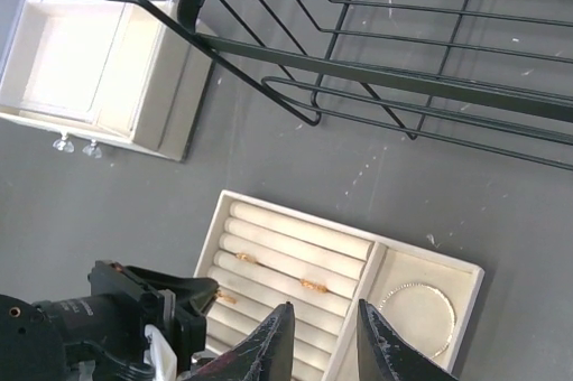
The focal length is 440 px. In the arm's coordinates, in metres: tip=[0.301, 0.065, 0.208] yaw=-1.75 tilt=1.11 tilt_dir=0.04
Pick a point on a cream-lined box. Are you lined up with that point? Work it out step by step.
Cream-lined box: pixel (270, 254)
Where the gripper would land if lowered vertically: (429, 327)
Gap right in the image ~ -0.131 m
Gap up in the image ~ 0.061 m
Image right, in the arm's axes = (cos(yaw), sin(yaw)) = (cos(-1.75), sin(-1.75)) = (-0.178, -0.984)
Image up, in the arm's axes = (-sin(yaw), cos(yaw)) = (0.984, -0.178)
Move = gap right * image right + gap up * image up = -0.131 * (-0.178, -0.984) + 0.061 * (0.984, -0.178) = (0.083, 0.118) m
New position = tip + move = (0.301, 0.065) + (0.083, 0.118) = (0.384, 0.183) m
Distance to move = sqrt(0.083**2 + 0.118**2) = 0.144 m
Lined up (within 0.02 m)? 0.144 >= 0.02, so no
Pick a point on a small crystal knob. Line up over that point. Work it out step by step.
Small crystal knob: pixel (61, 143)
Where the gripper would land if lowered vertically: (429, 327)
Gap right in the image ~ -0.357 m
Gap up in the image ~ 0.182 m
Image right, in the arm's axes = (cos(yaw), sin(yaw)) = (cos(-1.75), sin(-1.75)) = (-0.178, -0.984)
Image up, in the arm's axes = (-sin(yaw), cos(yaw)) = (0.984, -0.178)
Move = gap right * image right + gap up * image up = -0.357 * (-0.178, -0.984) + 0.182 * (0.984, -0.178) = (0.243, 0.319) m
New position = tip + move = (0.301, 0.065) + (0.243, 0.319) = (0.544, 0.384) m
Distance to move = sqrt(0.243**2 + 0.319**2) = 0.401 m
Lined up before the move (within 0.02 m)? 0.401 >= 0.02, so no
